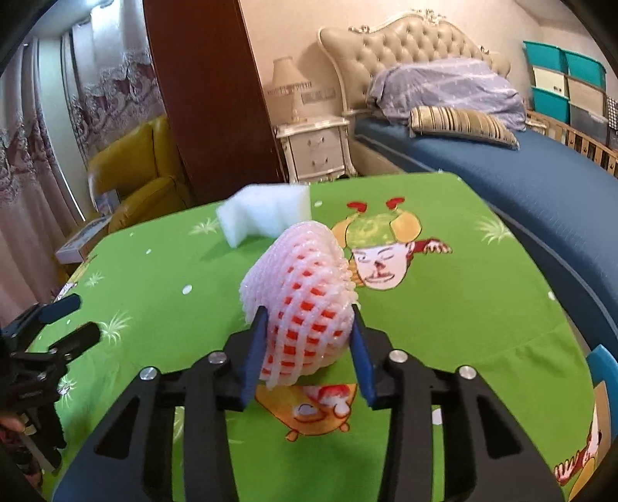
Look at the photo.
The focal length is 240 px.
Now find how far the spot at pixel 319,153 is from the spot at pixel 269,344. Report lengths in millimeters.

1491

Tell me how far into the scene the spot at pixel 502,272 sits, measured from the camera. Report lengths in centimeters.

15.4

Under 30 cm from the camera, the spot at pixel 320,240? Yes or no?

yes

